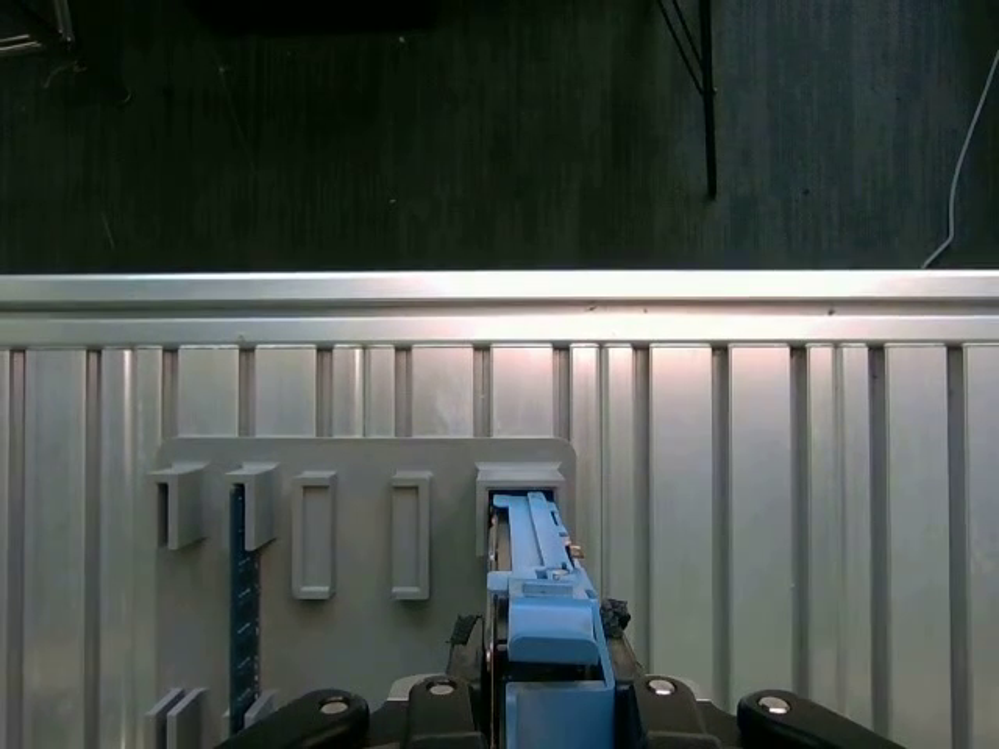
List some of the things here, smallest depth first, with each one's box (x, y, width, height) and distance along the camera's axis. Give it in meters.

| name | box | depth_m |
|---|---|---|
| dark blue circuit board | [229, 485, 32, 250] | 0.284 |
| black metal stand | [657, 0, 61, 198] | 1.058 |

